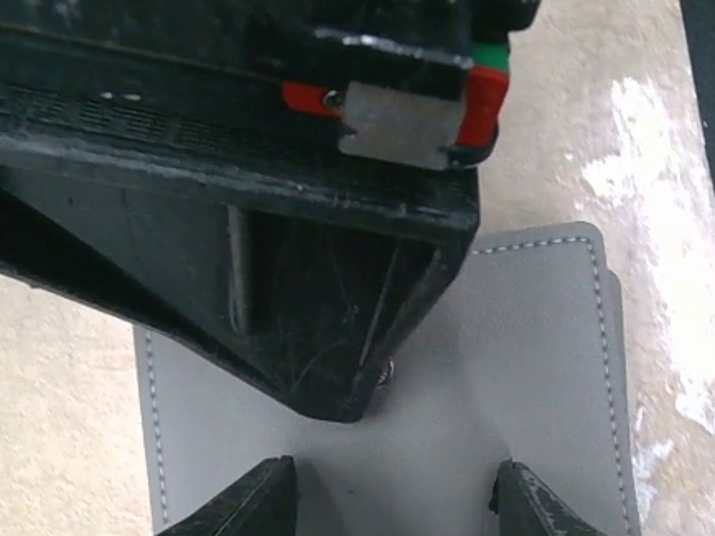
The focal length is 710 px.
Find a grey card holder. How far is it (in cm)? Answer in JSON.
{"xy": [504, 390], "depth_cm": 15.6}
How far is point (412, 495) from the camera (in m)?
0.156
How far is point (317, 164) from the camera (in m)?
0.066
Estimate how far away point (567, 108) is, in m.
0.165
